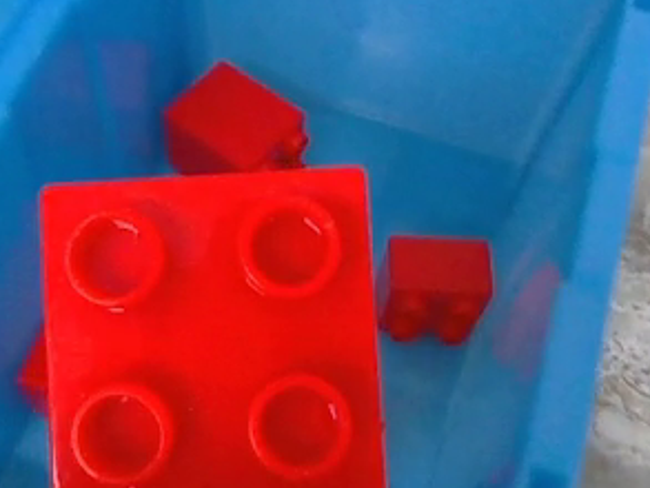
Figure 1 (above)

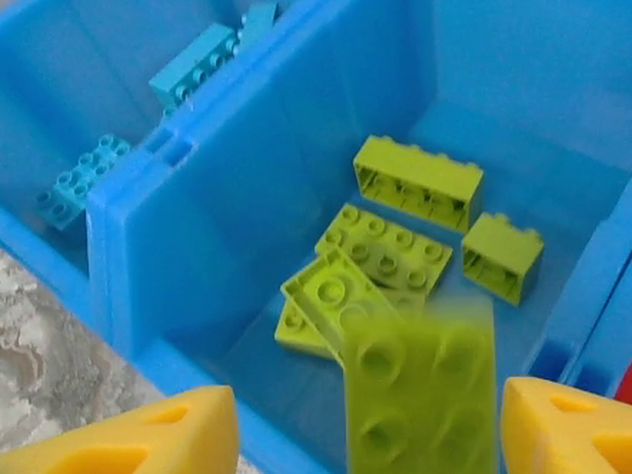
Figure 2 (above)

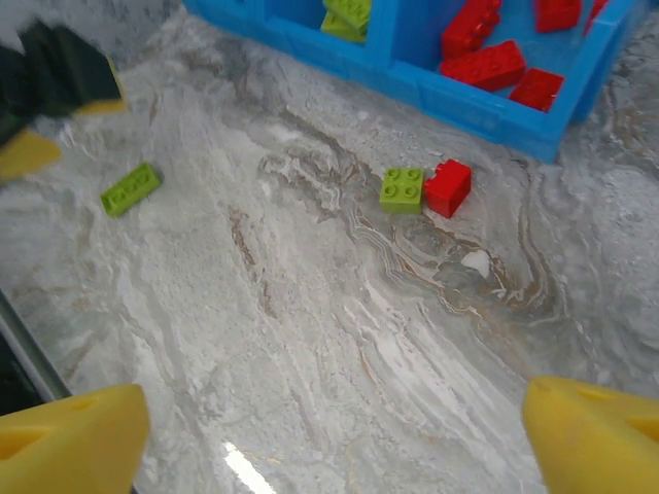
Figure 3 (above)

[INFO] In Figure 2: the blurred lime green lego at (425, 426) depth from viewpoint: 10 cm
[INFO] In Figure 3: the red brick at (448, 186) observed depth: 29 cm
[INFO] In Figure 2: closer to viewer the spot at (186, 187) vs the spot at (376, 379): the spot at (376, 379)
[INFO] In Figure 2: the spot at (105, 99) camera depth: 34 cm
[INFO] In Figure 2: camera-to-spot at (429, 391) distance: 10 cm
